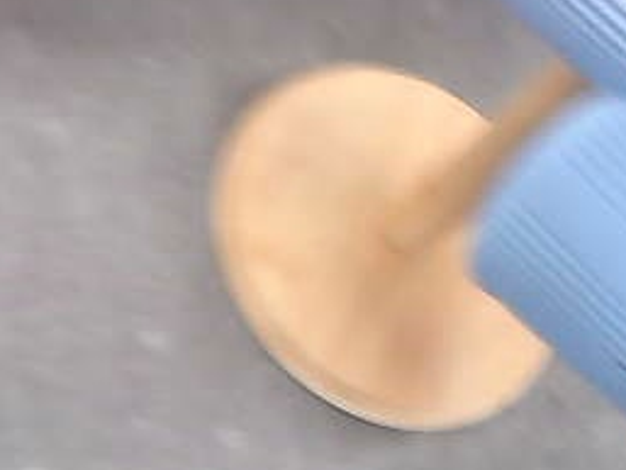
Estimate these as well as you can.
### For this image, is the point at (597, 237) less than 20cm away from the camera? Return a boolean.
false

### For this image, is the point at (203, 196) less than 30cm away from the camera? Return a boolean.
false

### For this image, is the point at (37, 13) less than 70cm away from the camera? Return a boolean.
true

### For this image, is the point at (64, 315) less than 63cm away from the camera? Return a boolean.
true

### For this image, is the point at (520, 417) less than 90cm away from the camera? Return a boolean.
true

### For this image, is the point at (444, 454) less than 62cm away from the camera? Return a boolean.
true

